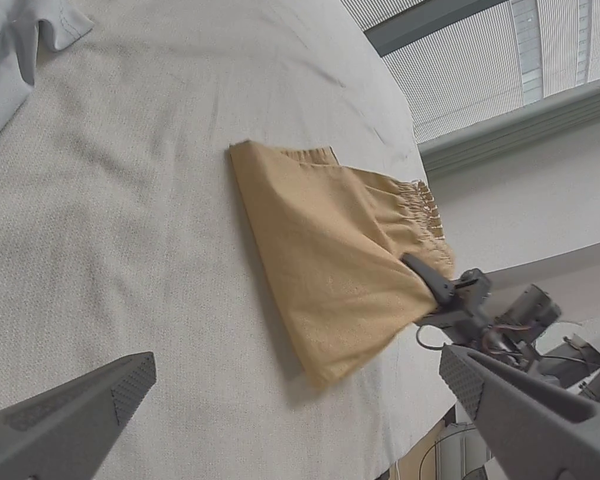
**Question:** Could you figure out which of the spot at (326, 214) and the spot at (92, 138) is farther away?
**Answer:** spot at (326, 214)

**Question:** The spot at (115, 299) further away than the spot at (404, 404)? Answer yes or no.
**Answer:** no

**Question:** Now find how far the spot at (404, 404) is from the spot at (573, 220). [cm]
**Answer:** 181.8

**Question:** what depth is the spot at (31, 158) at
[cm]
**Answer:** 14.9

**Question:** Which is at a greater distance from the camera, the spot at (573, 220) or the spot at (116, 299)?
**Answer:** spot at (573, 220)

**Question:** Any idea how far the spot at (92, 138) is from the spot at (115, 299) in cm?
**Answer:** 11.7

**Question:** Any idea how far the spot at (31, 158) is from the spot at (326, 214) in cm?
**Answer:** 27.1

